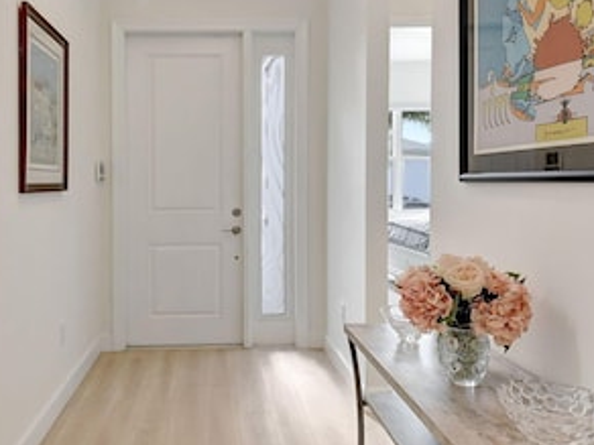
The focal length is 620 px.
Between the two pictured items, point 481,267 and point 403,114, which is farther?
point 403,114

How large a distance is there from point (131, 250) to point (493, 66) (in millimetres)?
3132

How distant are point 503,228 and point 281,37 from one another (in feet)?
9.85

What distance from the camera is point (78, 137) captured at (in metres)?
3.47

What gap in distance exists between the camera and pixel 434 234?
228 cm

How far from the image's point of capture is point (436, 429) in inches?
49.6

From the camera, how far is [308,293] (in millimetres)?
4381

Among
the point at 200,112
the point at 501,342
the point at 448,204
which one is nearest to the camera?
the point at 501,342

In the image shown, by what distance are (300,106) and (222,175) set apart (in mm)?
728

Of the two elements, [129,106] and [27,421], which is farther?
[129,106]

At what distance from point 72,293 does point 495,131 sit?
8.13 feet

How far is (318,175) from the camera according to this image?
435cm

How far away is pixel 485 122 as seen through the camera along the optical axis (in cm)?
181

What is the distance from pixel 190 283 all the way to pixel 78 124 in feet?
4.74

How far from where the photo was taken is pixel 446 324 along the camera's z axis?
1507 millimetres

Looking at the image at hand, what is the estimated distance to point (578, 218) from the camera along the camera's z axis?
1405 mm

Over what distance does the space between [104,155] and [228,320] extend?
4.79 feet

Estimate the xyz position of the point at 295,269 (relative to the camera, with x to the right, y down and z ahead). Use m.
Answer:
(-0.02, 0.33, 4.41)

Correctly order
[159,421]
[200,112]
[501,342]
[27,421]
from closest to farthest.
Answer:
1. [501,342]
2. [27,421]
3. [159,421]
4. [200,112]

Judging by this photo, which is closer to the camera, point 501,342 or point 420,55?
point 501,342

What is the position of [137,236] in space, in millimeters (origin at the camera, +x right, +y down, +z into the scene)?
(-1144, 99, 4301)

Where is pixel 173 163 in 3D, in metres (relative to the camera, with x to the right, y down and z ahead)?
(-0.88, -0.42, 4.31)

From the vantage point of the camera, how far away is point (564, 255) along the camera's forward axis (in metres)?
1.47
